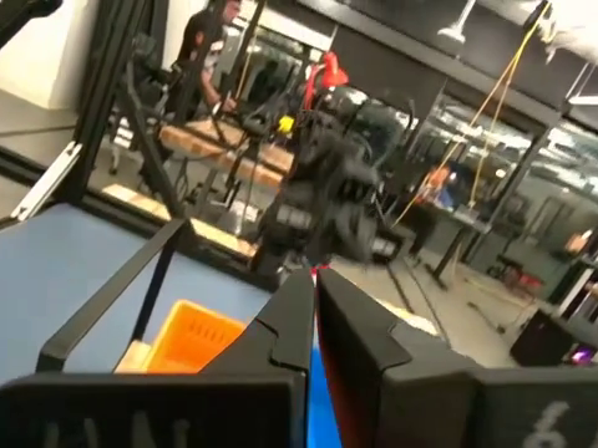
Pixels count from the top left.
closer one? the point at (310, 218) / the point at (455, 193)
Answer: The point at (310, 218).
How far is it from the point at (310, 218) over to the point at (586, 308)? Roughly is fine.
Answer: 4.6m.
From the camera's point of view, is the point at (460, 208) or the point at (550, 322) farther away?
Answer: The point at (460, 208).
